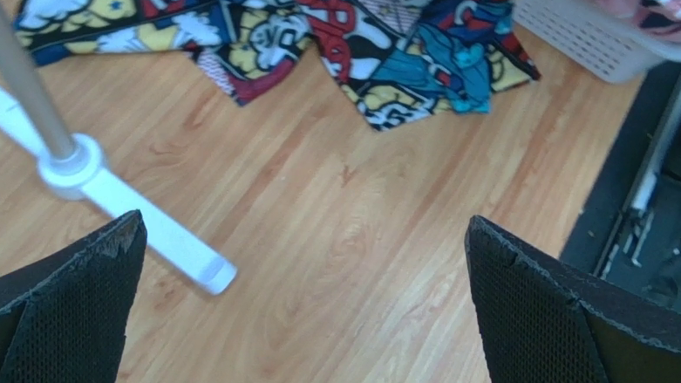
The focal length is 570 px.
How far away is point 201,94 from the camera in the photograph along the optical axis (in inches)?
22.28

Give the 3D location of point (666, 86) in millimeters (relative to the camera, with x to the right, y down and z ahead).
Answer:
(354, -115, 628)

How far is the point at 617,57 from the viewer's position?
56.0 cm

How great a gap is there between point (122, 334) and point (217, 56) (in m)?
0.489

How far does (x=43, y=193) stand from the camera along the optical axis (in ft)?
1.672

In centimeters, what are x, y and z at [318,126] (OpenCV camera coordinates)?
(-2.3, -6.6, 56.3)

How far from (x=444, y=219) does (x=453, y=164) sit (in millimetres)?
59

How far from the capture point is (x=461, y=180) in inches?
21.78

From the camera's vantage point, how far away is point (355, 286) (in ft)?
1.645

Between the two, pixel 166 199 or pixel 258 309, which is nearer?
pixel 258 309

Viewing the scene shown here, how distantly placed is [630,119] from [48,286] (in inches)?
24.77

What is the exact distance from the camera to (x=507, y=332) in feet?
0.399

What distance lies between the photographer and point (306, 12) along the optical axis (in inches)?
22.72

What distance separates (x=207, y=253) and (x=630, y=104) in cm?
46.0

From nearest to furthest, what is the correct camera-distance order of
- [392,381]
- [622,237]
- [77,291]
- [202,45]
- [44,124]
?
[77,291] → [44,124] → [392,381] → [622,237] → [202,45]

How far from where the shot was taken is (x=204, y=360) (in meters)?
0.466

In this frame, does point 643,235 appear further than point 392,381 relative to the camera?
Yes

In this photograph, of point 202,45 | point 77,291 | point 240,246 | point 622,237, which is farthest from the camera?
point 202,45

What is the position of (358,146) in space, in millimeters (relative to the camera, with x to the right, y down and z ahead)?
(17, -45, 558)

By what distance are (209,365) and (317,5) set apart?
363 millimetres

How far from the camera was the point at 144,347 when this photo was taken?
18.31 inches

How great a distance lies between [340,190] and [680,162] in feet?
1.107

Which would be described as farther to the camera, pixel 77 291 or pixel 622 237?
pixel 622 237
